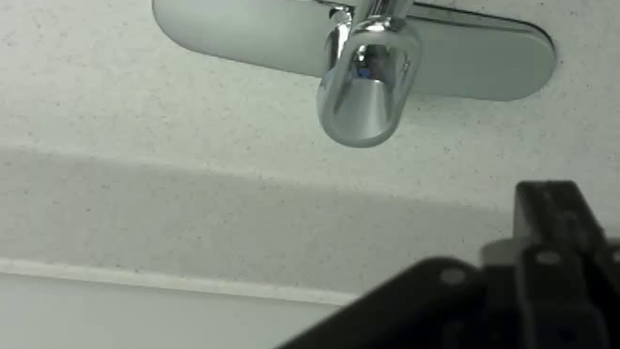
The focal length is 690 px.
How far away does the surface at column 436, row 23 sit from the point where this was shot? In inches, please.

16.3 in, roughly.

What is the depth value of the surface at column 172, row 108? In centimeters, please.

Approximately 49.8 cm.

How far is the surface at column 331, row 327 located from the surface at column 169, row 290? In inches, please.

They're about 15.0 in apart.

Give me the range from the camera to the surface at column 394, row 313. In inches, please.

The surface at column 394, row 313 sits about 4.3 in away.

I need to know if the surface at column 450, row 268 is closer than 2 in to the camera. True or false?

False

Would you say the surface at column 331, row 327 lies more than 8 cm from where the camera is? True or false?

True

